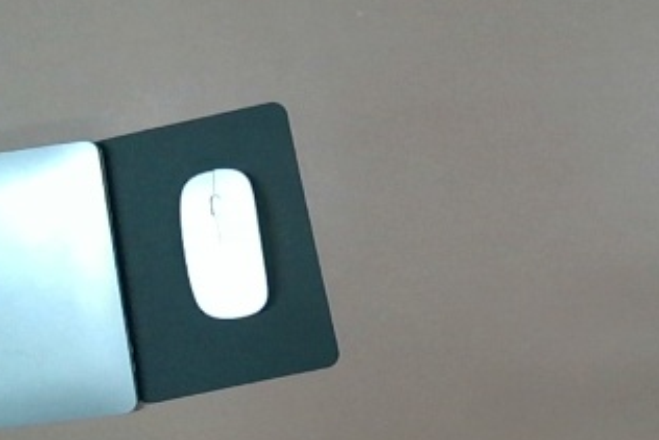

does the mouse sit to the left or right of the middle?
left
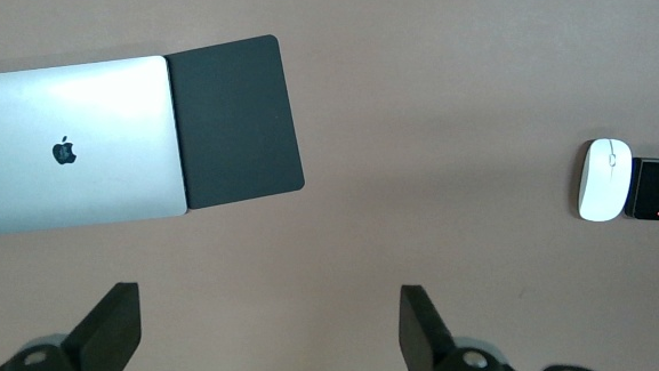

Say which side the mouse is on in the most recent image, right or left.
right
